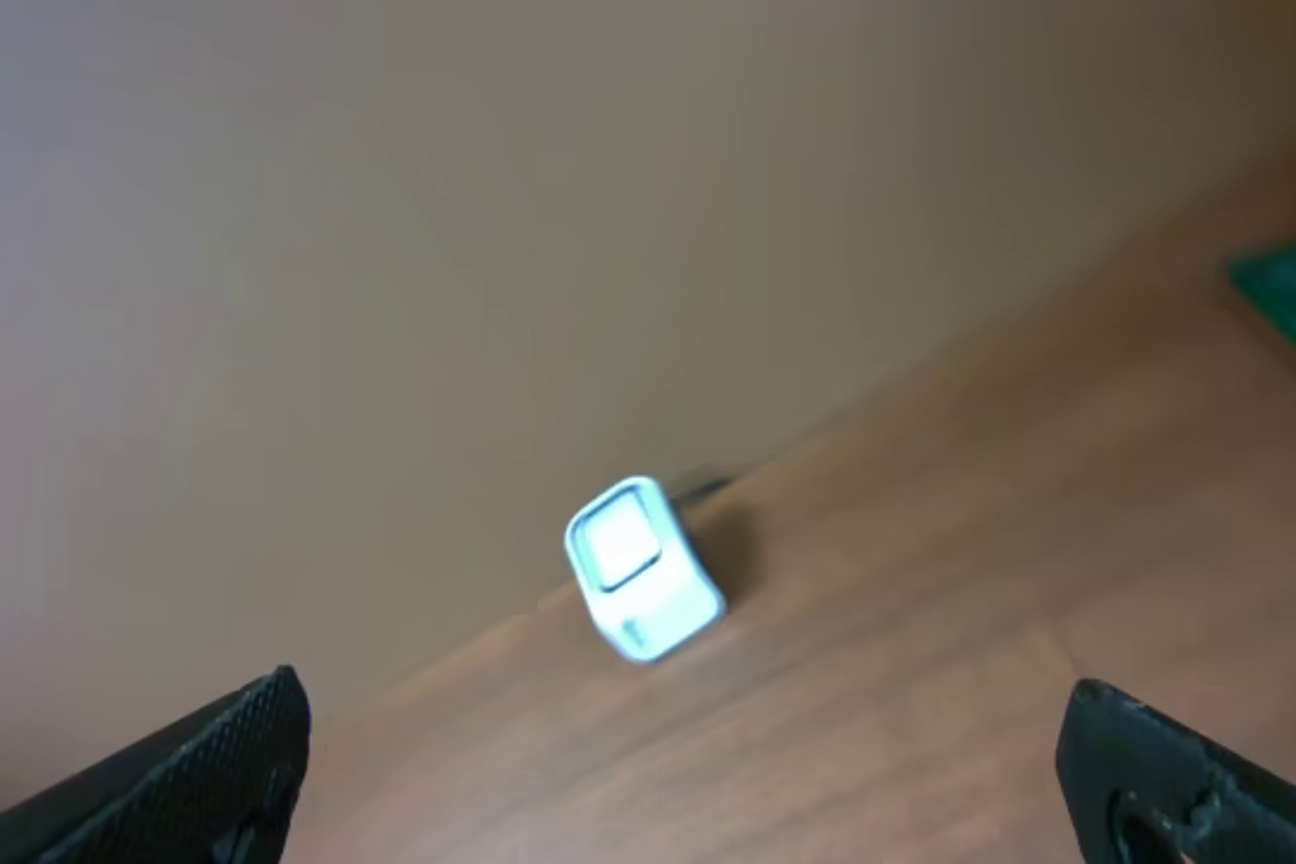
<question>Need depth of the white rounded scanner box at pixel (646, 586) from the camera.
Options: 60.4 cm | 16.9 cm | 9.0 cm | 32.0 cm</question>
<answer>60.4 cm</answer>
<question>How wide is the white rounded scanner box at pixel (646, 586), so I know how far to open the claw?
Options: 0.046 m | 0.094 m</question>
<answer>0.094 m</answer>
